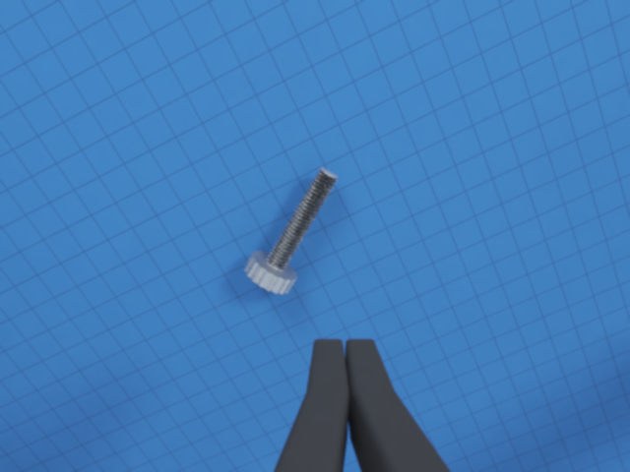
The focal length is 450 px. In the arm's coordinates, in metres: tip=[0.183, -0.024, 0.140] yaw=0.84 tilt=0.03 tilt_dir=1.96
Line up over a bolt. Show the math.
Bolt: pixel (276, 263)
Spot straight below the gripper: (322, 224)
Error right in the image ≈ -0.026 m
Error up in the image ≈ -0.016 m
Image right, in the arm's axes = (cos(yaw), sin(yaw)) = (cos(0.84), sin(0.84)) = (0.667, 0.745)
Image up, in the arm's axes = (-sin(yaw), cos(yaw)) = (-0.745, 0.667)
Move = error right × image right + error up × image up = -0.026 × (0.667, 0.745) + (-0.016) × (-0.745, 0.667) = (-0.005, -0.030) m
New position = tip + move = (0.183, -0.024) + (-0.005, -0.030) = (0.178, -0.054) m
Distance to move = √((-0.005)² + (-0.030)²) = 0.030 m
Lined up before moving (within 0.02 m)? 0.030 ≥ 0.02, so no
